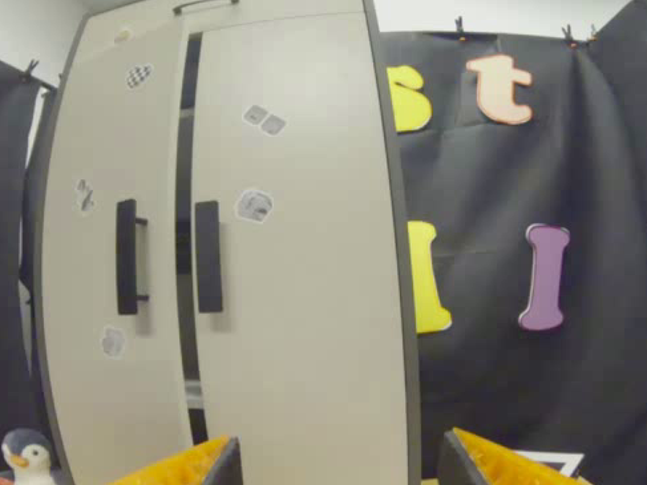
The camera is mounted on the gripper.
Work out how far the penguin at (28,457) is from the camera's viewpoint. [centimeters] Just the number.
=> 42.2
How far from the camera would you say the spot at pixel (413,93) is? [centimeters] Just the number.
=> 107.2
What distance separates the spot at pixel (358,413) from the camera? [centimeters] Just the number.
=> 45.4
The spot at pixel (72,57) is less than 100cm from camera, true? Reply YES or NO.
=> YES
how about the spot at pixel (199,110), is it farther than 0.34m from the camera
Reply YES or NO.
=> YES
